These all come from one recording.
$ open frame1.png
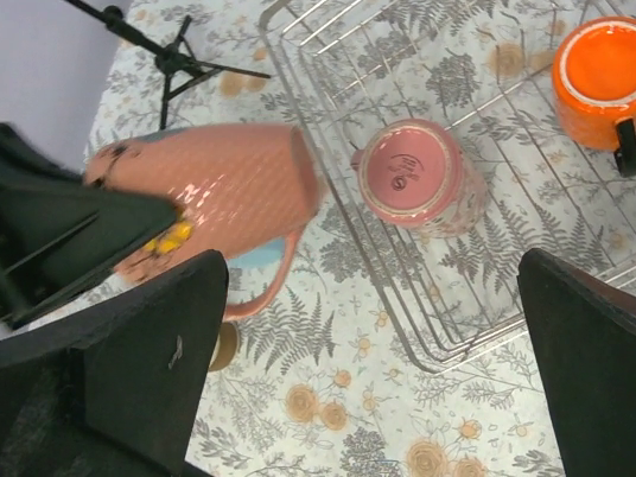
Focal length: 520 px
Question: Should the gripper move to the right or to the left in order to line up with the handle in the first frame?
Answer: Right.

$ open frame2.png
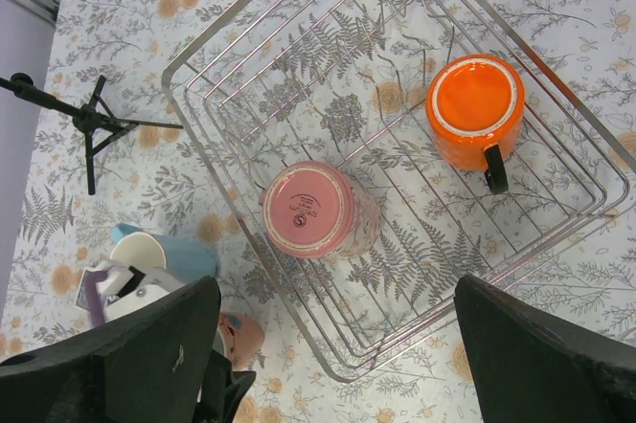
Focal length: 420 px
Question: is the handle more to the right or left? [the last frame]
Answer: Right.

